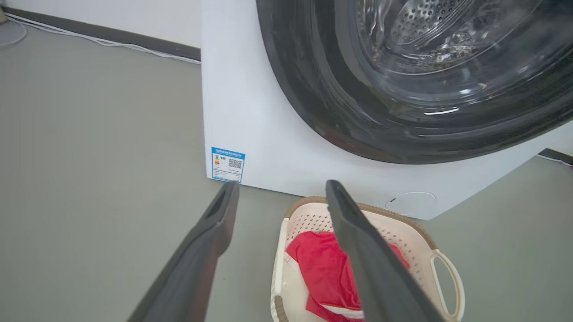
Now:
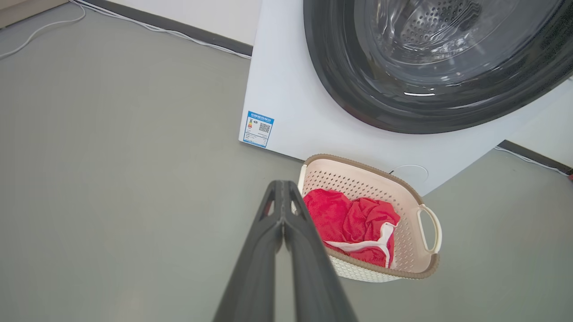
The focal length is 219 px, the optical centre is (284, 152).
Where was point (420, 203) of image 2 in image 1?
[433, 248]
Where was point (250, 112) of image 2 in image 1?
[214, 148]
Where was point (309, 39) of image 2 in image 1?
[271, 57]
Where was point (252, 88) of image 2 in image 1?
[210, 120]
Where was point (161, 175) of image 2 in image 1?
[108, 237]
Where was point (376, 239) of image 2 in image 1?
hidden
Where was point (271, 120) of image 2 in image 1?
[242, 156]
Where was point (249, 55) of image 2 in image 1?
hidden
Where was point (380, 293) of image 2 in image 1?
out of view
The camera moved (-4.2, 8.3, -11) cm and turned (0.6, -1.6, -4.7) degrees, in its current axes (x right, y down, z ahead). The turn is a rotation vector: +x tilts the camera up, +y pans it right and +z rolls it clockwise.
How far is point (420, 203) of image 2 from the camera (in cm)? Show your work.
Match in image 1: (433, 248)
Lens distortion: small
Corrected for the turn = (433, 248) rotated by (-0.6, 1.6, 4.7) degrees = (434, 265)
Disparity in y = 265 - 203 = 62 px
Pixels from centre = 265 - 152 = 113 px
Depth = (focal length * move down - pixels from centre * move ahead) / disparity = (219 * 8.3 - 113 * (-11)) / 62 = (1817.7 - (-1243)) / 62 = 3060.7 / 62 = 49.4 cm
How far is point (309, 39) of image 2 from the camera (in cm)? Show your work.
Match in image 1: (271, 57)
Lens distortion: small
Corrected for the turn = (271, 57) rotated by (-0.6, 1.6, 4.7) degrees = (285, 59)
Disparity in x = 285 - 309 = -24 px
Pixels from centre = 285 - 284 = 1 px
Depth = (focal length * move right - pixels from centre * move ahead) / disparity = (219 * (-4.2) - 1 * (-11)) / (-24) = (-919.8 - (-11)) / (-24) = -908.8 / (-24) = 37.9 cm
